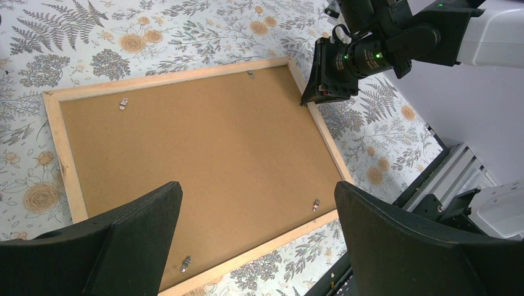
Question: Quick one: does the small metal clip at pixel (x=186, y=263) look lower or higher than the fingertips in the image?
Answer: lower

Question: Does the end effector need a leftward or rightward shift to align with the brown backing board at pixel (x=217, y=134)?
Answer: left

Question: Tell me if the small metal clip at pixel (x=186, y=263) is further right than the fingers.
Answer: no

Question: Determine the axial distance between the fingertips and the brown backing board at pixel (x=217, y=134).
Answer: 23.6 centimeters

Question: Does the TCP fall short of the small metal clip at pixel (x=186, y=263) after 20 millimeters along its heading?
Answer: yes

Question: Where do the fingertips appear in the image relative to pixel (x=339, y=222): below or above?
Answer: above

